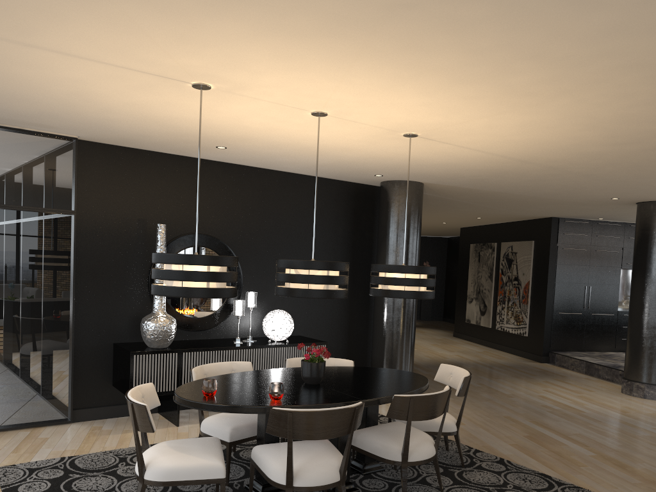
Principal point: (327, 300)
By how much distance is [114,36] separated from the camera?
2819 mm

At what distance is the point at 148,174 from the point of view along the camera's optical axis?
19.0 feet

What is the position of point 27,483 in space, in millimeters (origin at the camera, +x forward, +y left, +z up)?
(3972, 2112, -1291)

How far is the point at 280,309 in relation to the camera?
6815 mm

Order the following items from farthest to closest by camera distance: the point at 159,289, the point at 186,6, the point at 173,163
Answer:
the point at 173,163
the point at 159,289
the point at 186,6

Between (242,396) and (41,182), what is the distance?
3.09 meters

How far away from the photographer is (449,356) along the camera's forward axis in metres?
10.9

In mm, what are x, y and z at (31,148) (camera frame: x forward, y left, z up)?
(5145, 2701, 1382)

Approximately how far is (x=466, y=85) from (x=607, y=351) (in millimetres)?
9187

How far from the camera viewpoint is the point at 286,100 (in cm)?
378

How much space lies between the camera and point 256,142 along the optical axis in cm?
516

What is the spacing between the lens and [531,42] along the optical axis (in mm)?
2653

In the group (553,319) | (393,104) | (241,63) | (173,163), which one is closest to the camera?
(241,63)

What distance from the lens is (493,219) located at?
1152cm

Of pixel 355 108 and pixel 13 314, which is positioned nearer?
pixel 355 108

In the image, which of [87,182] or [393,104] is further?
[87,182]

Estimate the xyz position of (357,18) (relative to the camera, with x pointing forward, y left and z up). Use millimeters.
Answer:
(2487, -128, 1237)

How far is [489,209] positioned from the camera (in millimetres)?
9796

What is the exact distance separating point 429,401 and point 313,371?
0.86 m

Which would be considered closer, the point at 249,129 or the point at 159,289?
the point at 159,289

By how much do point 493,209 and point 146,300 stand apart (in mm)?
6338

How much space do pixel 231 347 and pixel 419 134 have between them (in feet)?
9.20

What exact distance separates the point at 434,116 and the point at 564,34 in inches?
59.4
